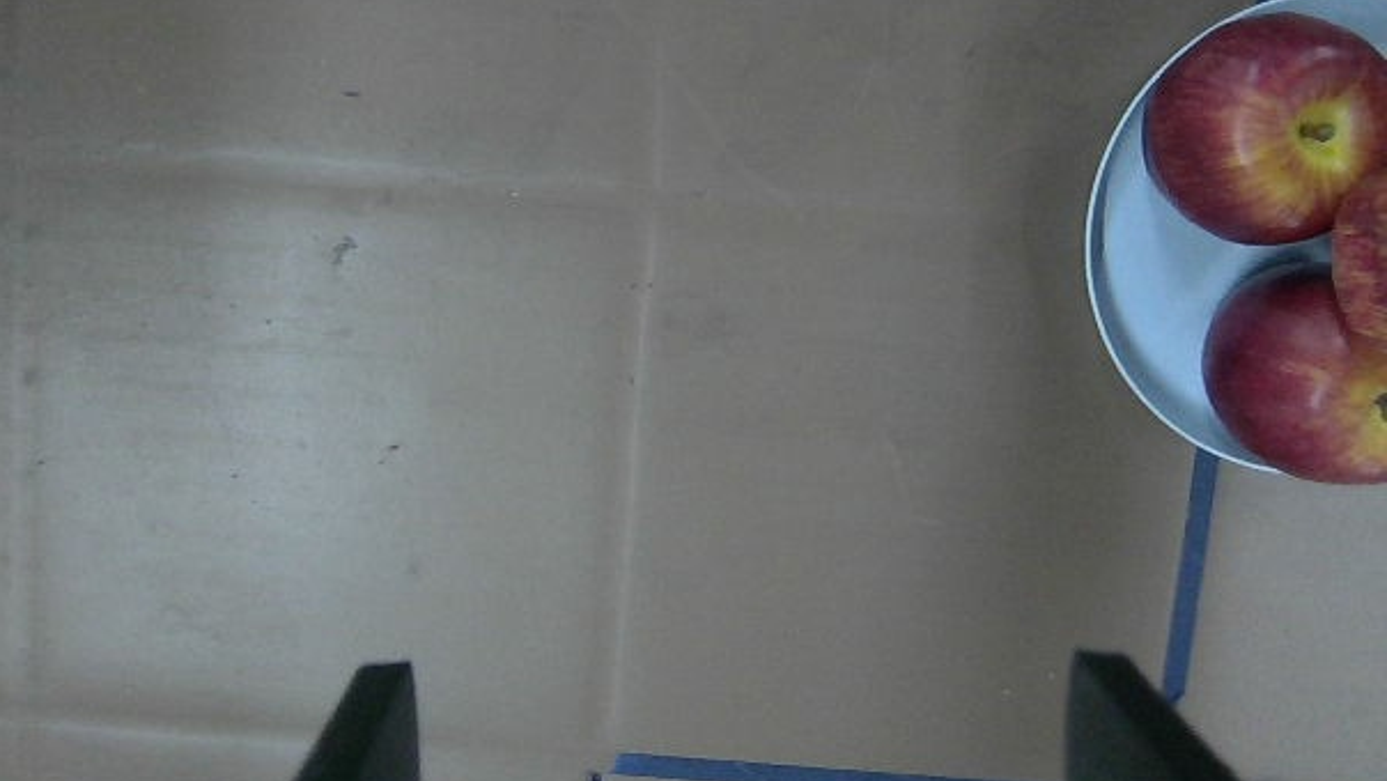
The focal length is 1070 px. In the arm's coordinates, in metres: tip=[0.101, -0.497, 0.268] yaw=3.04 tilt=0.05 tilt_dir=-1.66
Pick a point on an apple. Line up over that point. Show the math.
Apple: at (1266, 116)
Going straight down, the gripper lands at: (694, 411)
Gap right in the image ≈ 0.182 m
Gap up in the image ≈ 0.103 m
Image right, in the arm's axes = (cos(yaw), sin(yaw)) = (cos(3.04), sin(3.04)) = (-0.995, 0.101)
Image up, in the arm's axes = (-sin(yaw), cos(yaw)) = (-0.101, -0.995)
Move = gap right × image right + gap up × image up = 0.182 × (-0.995, 0.101) + 0.103 × (-0.101, -0.995) = (-0.191, -0.084) m
New position = tip + move = (0.101, -0.497) + (-0.191, -0.084) = (-0.090, -0.581) m
Length of the move = √((-0.191)² + (-0.084)²) = 0.209 m
Lined up before moving (within 0.02 m)? 0.209 ≥ 0.02, so no
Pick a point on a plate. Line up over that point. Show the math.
Plate: at (1160, 274)
Going straight down, the gripper lands at: (694, 411)
Gap right in the image ≈ 0.179 m
Gap up in the image ≈ 0.050 m
Image right, in the arm's axes = (cos(yaw), sin(yaw)) = (cos(3.04), sin(3.04)) = (-0.995, 0.101)
Image up, in the arm's axes = (-sin(yaw), cos(yaw)) = (-0.101, -0.995)
Move = gap right × image right + gap up × image up = 0.179 × (-0.995, 0.101) + 0.050 × (-0.101, -0.995) = (-0.183, -0.032) m
New position = tip + move = (0.101, -0.497) + (-0.183, -0.032) = (-0.082, -0.529) m
Length of the move = √((-0.183)² + (-0.032)²) = 0.186 m
Lined up before moving (within 0.02 m)? 0.186 ≥ 0.02, so no
